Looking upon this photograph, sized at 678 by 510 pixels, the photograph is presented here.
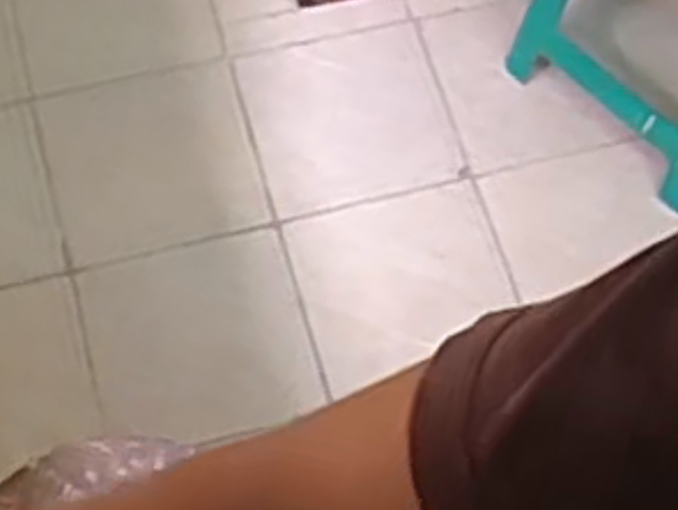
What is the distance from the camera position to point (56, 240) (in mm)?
1835

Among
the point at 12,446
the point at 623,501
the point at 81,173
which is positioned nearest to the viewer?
the point at 623,501

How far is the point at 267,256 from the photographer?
1.86 metres

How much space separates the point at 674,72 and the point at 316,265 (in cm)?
62.5

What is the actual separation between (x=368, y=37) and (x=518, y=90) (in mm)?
253

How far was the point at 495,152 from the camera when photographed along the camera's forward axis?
192.8 cm

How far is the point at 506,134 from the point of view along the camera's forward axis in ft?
6.37

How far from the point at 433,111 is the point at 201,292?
0.45 meters

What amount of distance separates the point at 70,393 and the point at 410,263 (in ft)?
1.64

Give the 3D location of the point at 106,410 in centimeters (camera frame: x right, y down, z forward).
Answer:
(-31.4, 21.0, 176.2)

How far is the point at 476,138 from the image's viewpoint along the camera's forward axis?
6.346 feet

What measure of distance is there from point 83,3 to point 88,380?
60.8 cm

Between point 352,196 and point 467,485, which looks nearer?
point 467,485

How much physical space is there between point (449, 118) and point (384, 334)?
37.4 centimetres

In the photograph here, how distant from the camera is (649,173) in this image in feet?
6.33

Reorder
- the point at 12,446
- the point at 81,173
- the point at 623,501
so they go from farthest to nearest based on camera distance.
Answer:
the point at 81,173 > the point at 12,446 > the point at 623,501

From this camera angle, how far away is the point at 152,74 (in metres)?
1.99

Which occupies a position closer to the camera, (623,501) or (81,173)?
(623,501)

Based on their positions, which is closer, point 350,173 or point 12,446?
point 12,446

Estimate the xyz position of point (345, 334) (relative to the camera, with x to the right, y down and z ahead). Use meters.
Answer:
(0.010, 0.111, 1.801)

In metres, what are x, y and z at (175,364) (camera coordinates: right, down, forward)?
(-0.225, 0.151, 1.792)

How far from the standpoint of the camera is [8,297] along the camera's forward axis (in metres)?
1.80

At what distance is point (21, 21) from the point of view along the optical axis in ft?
6.50
